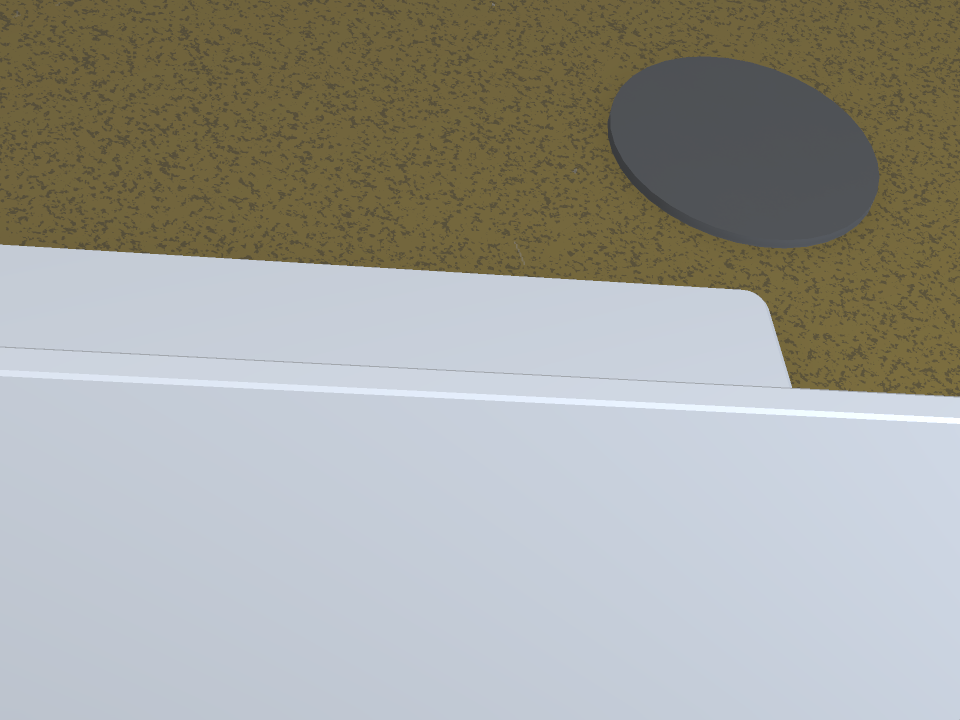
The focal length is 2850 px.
Operator: Estimate depth: the surface at 51,340.
Robot: 896 millimetres
Operator: How far does the laptop near 452,503 sit from the coaster near 743,152?
Robot: 395 millimetres
Operator: Which lies at a shorter distance from the camera: the coaster near 743,152 or the laptop near 452,503?
Robot: the laptop
